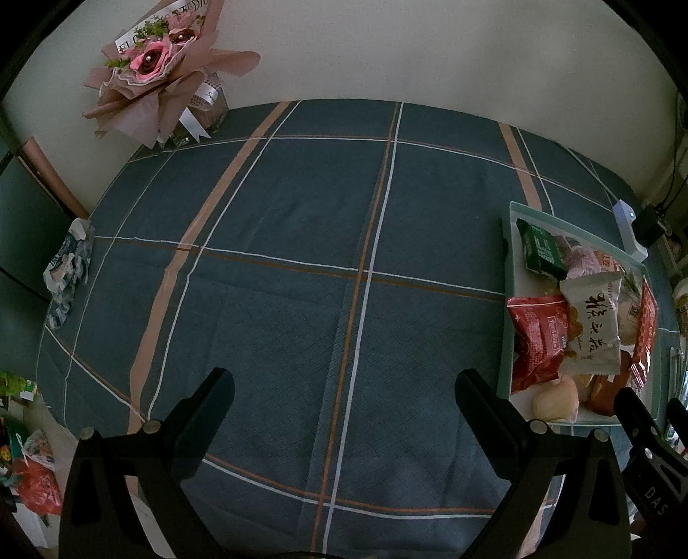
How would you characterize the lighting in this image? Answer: The lighting is rather dim, with noticeably darkened corners.
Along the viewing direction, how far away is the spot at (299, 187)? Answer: 31.4 cm
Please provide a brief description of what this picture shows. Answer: A wide-angle view looks down on a table covered with a dark blue-grey striped cloth, with a tray of packaged snacks on the right, a bouquet of pink flowers at the upper left, and black gripper parts at the lower edge.
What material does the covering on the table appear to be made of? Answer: Woven fabric
